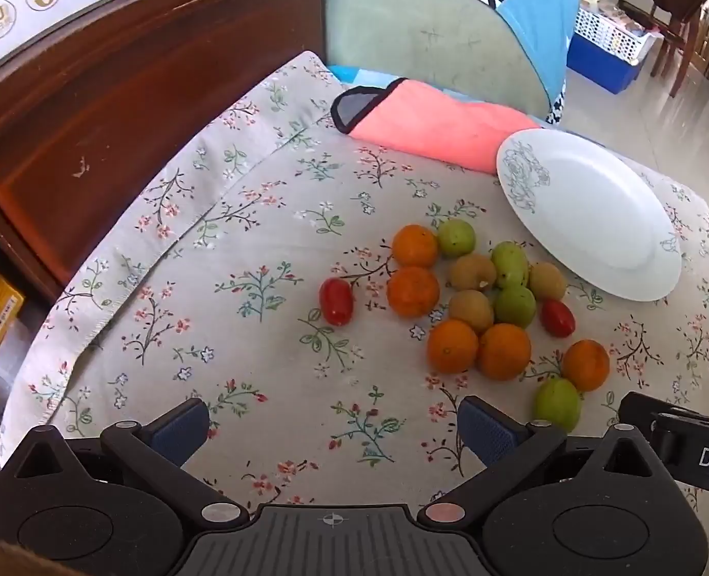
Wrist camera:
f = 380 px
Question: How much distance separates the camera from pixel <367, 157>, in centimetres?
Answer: 33

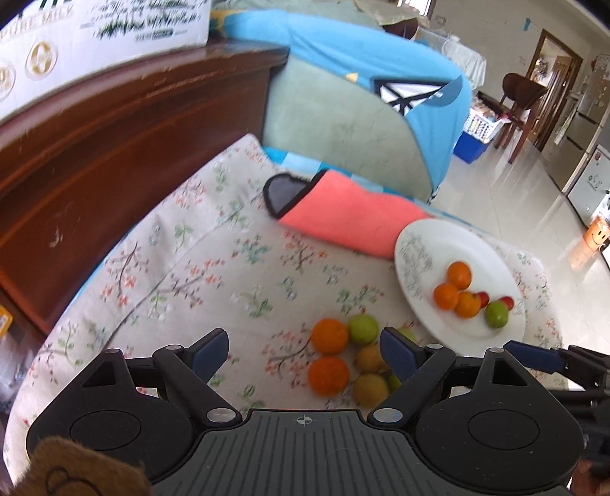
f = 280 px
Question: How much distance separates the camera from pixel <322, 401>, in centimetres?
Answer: 21

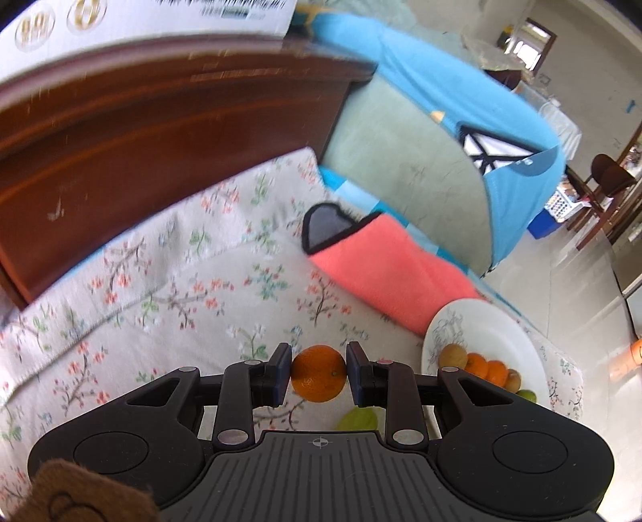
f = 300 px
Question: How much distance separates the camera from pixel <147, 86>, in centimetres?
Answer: 14

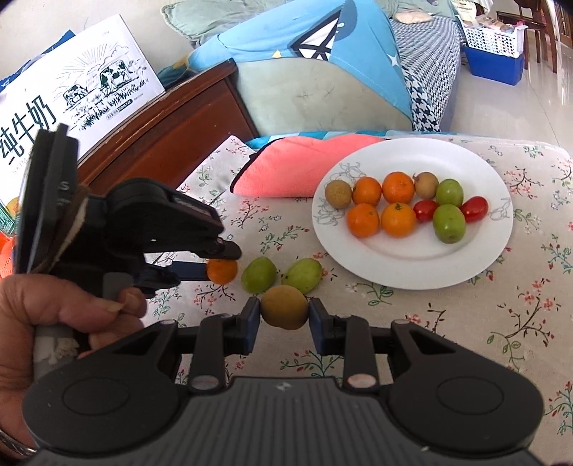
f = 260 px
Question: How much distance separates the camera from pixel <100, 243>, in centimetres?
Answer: 12

